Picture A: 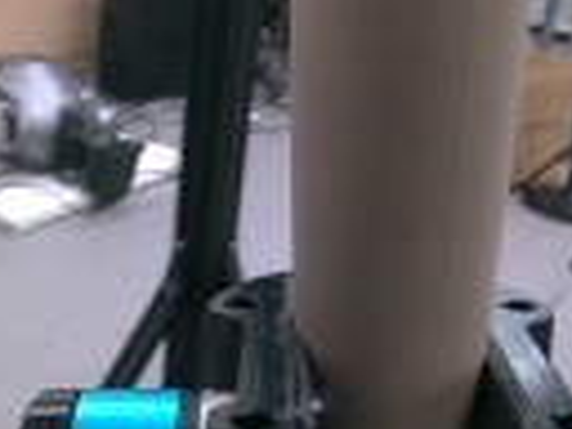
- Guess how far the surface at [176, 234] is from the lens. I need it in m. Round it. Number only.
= 1.6
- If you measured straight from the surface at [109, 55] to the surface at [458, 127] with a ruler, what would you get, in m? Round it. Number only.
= 3.3
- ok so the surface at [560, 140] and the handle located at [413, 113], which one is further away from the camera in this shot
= surface at [560, 140]
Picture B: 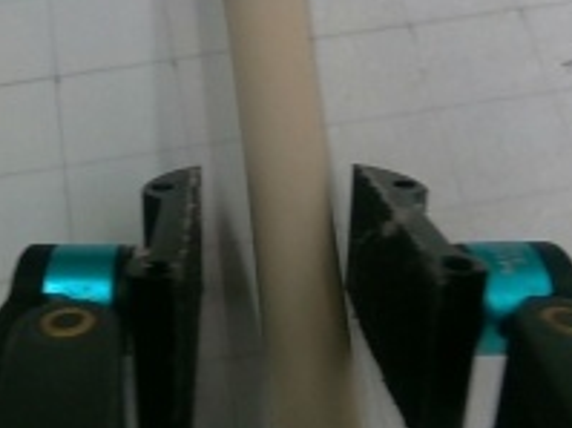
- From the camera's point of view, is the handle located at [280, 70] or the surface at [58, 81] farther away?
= surface at [58, 81]
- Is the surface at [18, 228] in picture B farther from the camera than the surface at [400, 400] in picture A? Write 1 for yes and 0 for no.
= 1
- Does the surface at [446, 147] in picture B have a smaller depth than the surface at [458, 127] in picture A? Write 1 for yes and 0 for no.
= 0
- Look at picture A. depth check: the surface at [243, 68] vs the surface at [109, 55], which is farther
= surface at [109, 55]
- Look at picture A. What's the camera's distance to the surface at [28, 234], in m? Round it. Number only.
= 2.3
